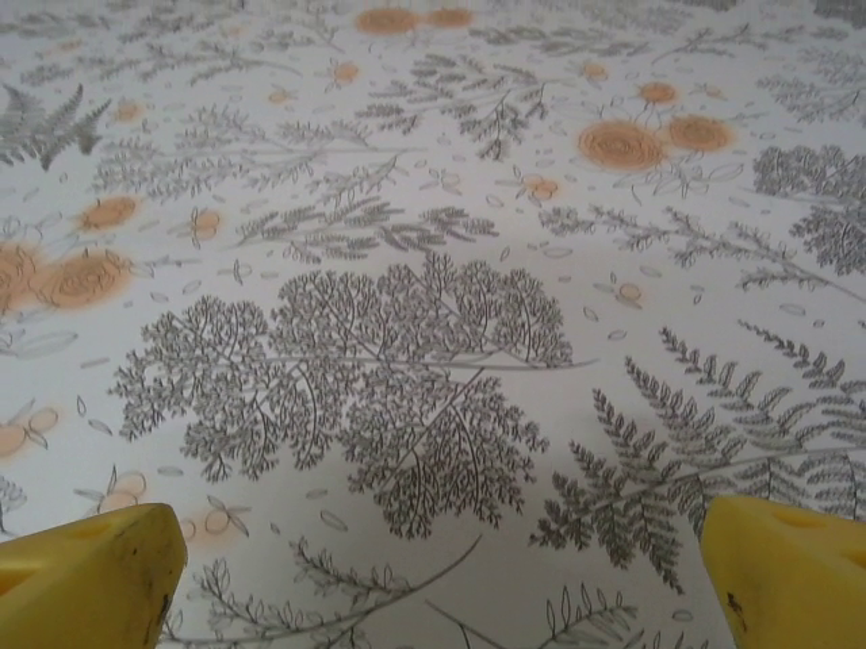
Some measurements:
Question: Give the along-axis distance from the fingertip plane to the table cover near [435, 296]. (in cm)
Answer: approximately 11.5 centimetres

